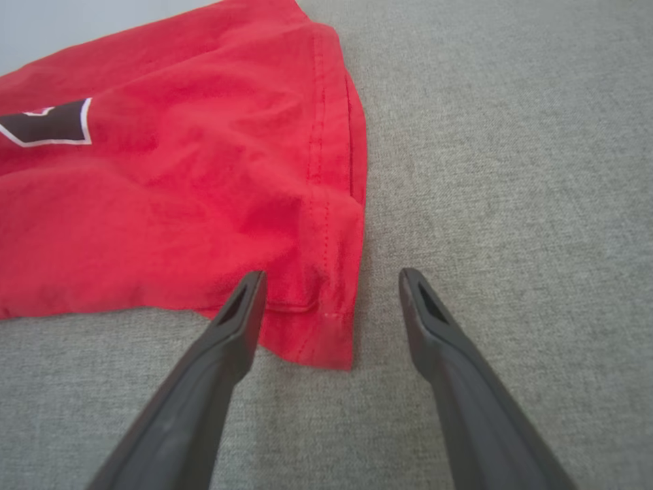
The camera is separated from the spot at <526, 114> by 13.7 cm.
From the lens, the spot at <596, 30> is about 16.3 cm away.
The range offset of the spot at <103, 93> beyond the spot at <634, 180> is 6.7 cm.
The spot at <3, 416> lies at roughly 12.6 cm from the camera.
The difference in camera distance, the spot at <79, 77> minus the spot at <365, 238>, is 9.6 cm.
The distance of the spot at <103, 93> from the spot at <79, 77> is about 7.0 cm.
